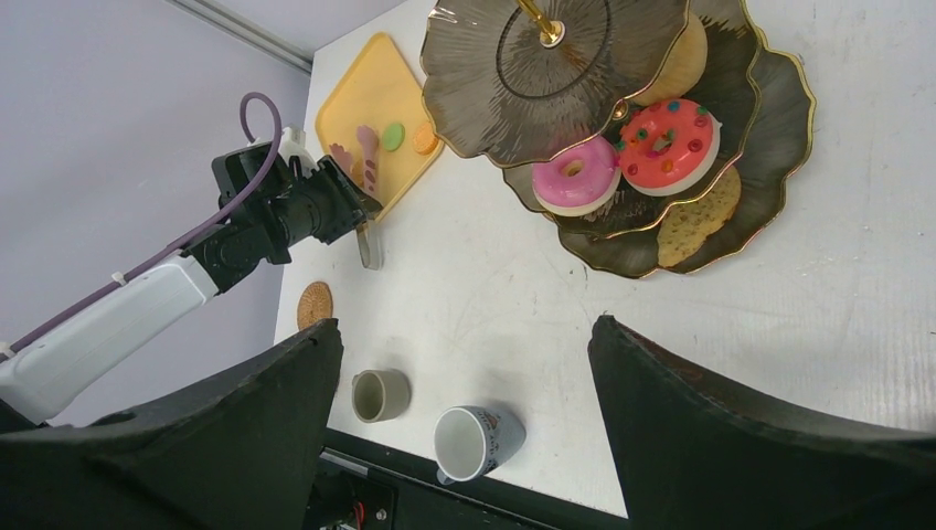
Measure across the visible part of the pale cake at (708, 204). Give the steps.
True size: about 9.1 cm
Endpoints: (658, 256), (738, 175)
Size in pixels = sqrt((738 - 658)^2 + (256 - 175)^2) = 114 px
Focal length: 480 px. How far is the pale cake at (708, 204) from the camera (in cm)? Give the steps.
Depth = focal length * true size / size in pixels = 480 * 9.1 / 114 = 38.3 cm
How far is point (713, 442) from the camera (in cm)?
7.4
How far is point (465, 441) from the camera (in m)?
0.468
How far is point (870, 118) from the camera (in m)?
0.372
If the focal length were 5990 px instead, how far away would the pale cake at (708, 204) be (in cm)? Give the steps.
Depth = focal length * true size / size in pixels = 5990 * 9.1 / 114 = 478.1 cm
